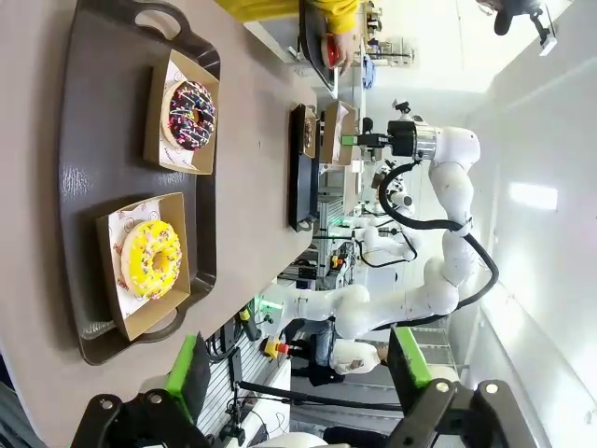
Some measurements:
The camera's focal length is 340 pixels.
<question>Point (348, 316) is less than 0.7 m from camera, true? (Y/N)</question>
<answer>N.</answer>
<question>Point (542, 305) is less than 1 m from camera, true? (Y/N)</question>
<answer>N.</answer>
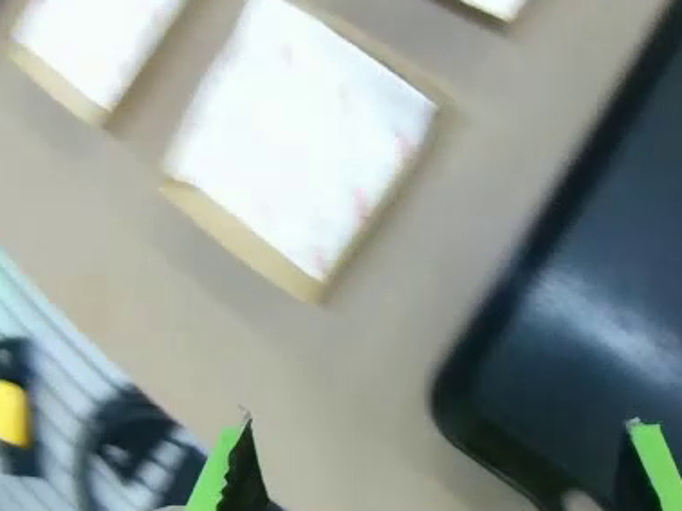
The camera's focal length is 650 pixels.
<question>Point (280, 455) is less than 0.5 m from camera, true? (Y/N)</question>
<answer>Y.</answer>
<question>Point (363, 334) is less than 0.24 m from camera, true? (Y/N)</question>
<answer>N.</answer>
